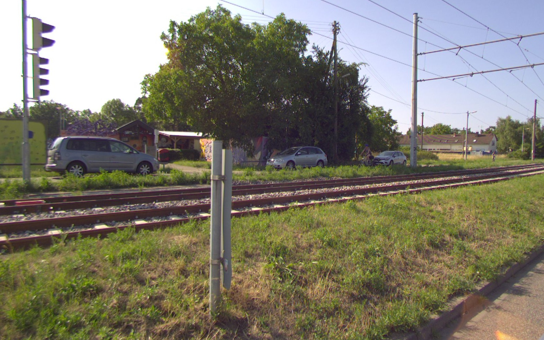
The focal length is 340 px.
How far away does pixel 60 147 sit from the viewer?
1343cm

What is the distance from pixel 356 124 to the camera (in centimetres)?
3125

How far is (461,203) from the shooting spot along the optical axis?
7.21 metres

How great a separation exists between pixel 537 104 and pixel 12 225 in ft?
239

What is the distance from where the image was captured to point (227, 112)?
26847mm

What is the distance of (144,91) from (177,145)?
713 inches

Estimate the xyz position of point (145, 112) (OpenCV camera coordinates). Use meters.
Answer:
(-11.52, -5.10, 31.73)

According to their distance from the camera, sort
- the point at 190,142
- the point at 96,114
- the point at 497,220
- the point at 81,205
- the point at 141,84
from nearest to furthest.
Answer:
the point at 497,220 < the point at 81,205 < the point at 141,84 < the point at 190,142 < the point at 96,114

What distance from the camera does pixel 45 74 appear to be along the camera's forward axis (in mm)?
9329

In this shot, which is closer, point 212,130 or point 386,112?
point 212,130

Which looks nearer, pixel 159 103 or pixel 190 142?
pixel 159 103

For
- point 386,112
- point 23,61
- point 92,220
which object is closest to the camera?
point 92,220

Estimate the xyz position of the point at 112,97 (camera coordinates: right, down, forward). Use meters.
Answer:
(-28.14, -12.23, 61.22)

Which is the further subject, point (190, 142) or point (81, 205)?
point (190, 142)

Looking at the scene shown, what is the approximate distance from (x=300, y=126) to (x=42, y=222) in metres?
22.0

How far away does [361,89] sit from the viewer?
1147 inches

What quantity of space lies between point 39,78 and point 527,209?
1253 centimetres

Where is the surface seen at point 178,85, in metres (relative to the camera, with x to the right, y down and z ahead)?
(-7.19, -6.36, 26.77)

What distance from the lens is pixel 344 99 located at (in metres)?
29.8

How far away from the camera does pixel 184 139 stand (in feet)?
156

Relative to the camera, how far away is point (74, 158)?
13.7 m

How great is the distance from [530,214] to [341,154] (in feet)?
74.3

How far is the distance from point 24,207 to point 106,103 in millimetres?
59127
